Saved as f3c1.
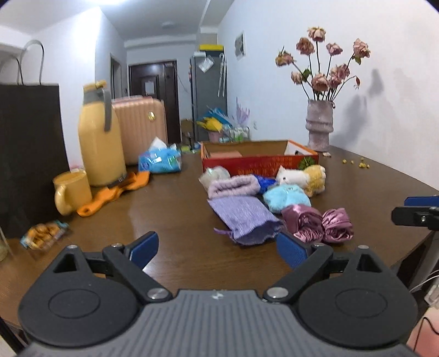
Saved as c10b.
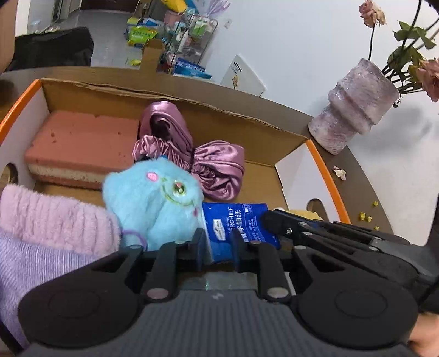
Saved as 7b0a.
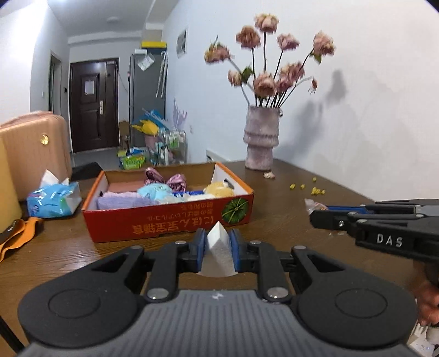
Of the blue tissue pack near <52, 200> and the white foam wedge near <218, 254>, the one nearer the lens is the white foam wedge.
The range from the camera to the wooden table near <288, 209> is 0.493 metres.
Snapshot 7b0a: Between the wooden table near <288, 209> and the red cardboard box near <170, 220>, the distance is 0.295 metres.
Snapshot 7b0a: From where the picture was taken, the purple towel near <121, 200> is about 0.377 metres away.
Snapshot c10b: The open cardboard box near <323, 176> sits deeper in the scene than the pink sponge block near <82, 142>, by 0.081 metres.
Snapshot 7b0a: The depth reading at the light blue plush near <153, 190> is 0.461 metres.
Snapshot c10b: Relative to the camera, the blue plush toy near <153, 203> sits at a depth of 0.143 metres.
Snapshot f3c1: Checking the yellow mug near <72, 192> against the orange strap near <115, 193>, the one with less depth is the yellow mug.
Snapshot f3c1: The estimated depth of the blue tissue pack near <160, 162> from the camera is 0.616 metres.
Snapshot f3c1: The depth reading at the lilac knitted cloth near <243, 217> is 0.316 metres.
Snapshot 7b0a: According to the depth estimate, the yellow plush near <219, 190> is 0.443 metres from the camera.
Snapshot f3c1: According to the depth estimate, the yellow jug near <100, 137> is 0.509 metres from the camera.
